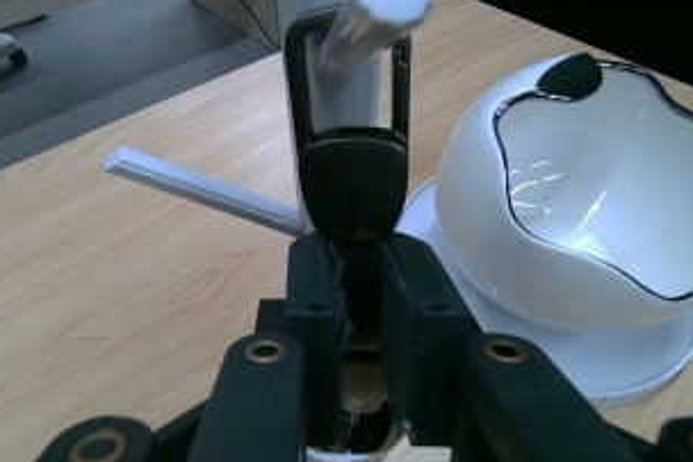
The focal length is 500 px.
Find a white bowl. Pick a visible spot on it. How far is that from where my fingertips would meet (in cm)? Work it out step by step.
Where the fingertips would meet: pixel (347, 278), depth ≈ 11.4 cm
White bowl: pixel (589, 178), depth ≈ 27.3 cm
Ahead = object depth - fingertip depth = 27.3 - 11.4 = 15.9 cm
Right of the fingertips ≈ 14.7 cm
Down from the fingertips ≈ -4.5 cm
Straight-line distance = √(ahead² + right² + down²) = √(15.9² + 14.7² + (-4.5)²) = 22.1 cm
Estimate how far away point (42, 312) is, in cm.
28.4
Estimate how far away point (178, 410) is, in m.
0.243
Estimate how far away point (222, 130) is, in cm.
39.0
